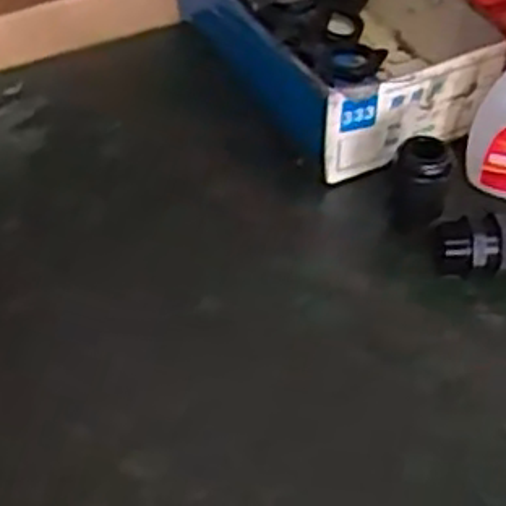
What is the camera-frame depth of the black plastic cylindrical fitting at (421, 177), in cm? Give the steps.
Edges: (429, 136), (408, 230)
Real size across the view ≈ 4.2 cm
Apparent size = sqrt((429 - 408)^2 + (230 - 136)^2) = 96 px
Focal length ≈ 970 px
Depth = focal length * real size / apparent size = 970 * 4.2 / 96 = 42.4 cm
